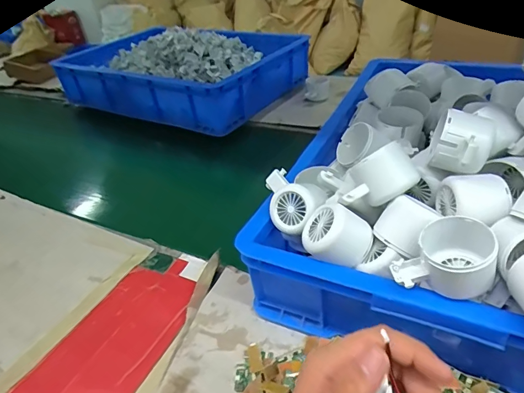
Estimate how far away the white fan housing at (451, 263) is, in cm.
33.9
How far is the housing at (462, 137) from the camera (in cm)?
37.5
